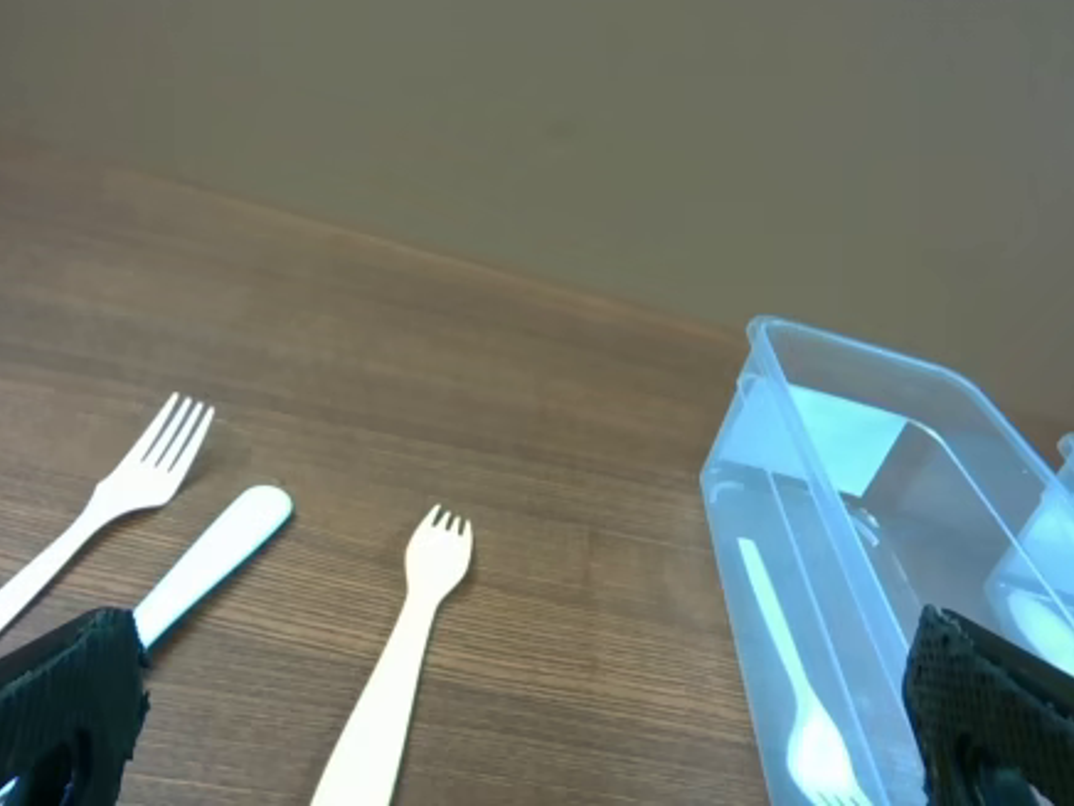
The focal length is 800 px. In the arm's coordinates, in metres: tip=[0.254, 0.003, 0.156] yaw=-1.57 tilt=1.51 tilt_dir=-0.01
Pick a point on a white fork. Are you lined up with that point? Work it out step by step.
White fork: at (141, 484)
Spot straight below the gripper: below the picture
Offset right in the picture ≈ -0.116 m
Offset up in the picture ≈ 0.193 m
Picture right, in the arm's axes = (cos(yaw), sin(yaw)) = (cos(-1.57), sin(-1.57)) = (0.001, -1.000)
Picture up, in the arm's axes = (-sin(yaw), cos(yaw)) = (1.000, 0.001)
Move = offset right × picture right + offset up × picture up = -0.116 × (0.001, -1.000) + 0.193 × (1.000, 0.001) = (0.193, 0.116) m
Target = tip + move = (0.254, 0.003) + (0.193, 0.116) = (0.447, 0.119) m
Length of the move = √(0.193² + 0.116²) = 0.225 m
Lined up (within 0.02 m)? 0.225 ≥ 0.02, so no
